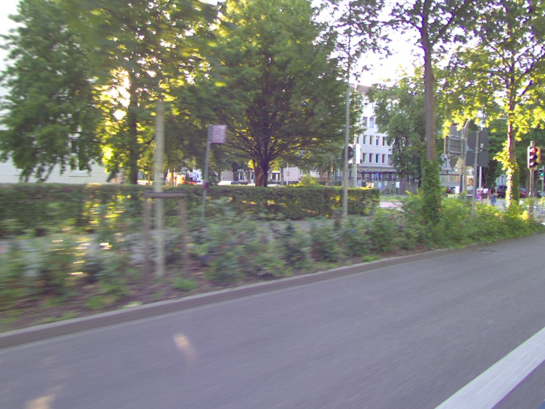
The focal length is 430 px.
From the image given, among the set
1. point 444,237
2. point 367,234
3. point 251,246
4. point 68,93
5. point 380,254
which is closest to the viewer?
point 251,246

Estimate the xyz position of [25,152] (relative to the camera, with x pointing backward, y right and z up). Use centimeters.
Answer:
(-1317, -804, 162)

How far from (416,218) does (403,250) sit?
202cm

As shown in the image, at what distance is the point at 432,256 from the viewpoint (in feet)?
33.2

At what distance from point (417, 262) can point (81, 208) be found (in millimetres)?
8353

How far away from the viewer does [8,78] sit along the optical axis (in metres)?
13.8

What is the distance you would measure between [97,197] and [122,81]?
5651mm

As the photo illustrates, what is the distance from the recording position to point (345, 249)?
9.28 m

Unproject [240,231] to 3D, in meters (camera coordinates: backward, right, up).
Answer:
(-7.94, -0.60, -0.48)

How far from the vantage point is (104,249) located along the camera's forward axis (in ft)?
21.4

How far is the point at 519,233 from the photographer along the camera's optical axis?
1447cm

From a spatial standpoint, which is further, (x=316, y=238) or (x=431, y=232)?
(x=431, y=232)

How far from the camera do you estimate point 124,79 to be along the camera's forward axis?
6.02m

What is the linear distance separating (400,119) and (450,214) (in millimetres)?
53770

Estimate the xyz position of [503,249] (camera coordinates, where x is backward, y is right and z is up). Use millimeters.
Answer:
(-11558, 5562, -1019)

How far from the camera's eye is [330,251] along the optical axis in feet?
27.4

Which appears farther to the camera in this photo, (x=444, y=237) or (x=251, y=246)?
(x=444, y=237)

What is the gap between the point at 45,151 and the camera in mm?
13044

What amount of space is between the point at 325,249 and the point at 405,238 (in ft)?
8.80

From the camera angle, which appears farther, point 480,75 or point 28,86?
point 480,75

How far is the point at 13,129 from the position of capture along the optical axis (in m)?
12.9

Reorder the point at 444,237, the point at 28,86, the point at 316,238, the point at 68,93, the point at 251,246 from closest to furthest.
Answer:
the point at 251,246, the point at 316,238, the point at 444,237, the point at 68,93, the point at 28,86

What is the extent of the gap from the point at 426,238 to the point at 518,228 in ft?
16.8
